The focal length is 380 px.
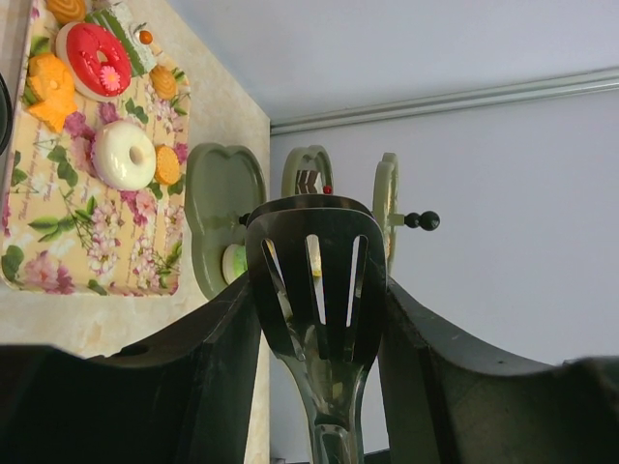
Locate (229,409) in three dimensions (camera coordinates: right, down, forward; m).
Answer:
(-0.021, 0.044, 0.094)

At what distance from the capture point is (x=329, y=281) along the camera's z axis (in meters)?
0.120

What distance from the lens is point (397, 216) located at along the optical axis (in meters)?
0.553

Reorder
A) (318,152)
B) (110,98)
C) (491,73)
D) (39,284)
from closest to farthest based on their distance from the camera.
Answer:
(39,284)
(110,98)
(318,152)
(491,73)

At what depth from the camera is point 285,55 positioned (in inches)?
25.41

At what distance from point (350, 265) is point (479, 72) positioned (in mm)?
744

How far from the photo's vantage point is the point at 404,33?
596 millimetres

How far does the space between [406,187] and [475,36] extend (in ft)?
0.987

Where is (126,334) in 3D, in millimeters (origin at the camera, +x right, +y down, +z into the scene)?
(-199, 108, 396)

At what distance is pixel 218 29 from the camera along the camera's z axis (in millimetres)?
575

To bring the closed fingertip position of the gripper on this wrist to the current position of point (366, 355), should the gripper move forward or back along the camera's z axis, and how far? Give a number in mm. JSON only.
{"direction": "back", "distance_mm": 22}

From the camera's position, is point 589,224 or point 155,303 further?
point 589,224

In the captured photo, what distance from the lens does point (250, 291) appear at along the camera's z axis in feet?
0.406

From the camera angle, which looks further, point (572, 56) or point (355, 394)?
point (572, 56)

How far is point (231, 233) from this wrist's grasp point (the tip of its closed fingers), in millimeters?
494

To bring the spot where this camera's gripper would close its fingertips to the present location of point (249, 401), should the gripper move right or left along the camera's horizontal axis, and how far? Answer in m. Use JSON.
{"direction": "left", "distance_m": 0.022}

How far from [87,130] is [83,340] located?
0.198m

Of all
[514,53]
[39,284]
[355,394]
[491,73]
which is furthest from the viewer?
[491,73]

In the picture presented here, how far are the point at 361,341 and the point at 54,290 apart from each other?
29.0cm

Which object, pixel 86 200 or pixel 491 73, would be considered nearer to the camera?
pixel 86 200

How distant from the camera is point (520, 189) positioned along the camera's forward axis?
0.738 m

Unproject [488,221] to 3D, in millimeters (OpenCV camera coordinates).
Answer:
(345, -21, 745)

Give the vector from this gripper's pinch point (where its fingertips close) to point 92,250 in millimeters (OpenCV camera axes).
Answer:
(-213, -2, 208)

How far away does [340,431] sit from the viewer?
0.133 m

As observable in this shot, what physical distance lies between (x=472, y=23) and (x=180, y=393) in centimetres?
68.0

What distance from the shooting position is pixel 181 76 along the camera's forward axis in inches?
19.57

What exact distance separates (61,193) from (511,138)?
2.527 ft
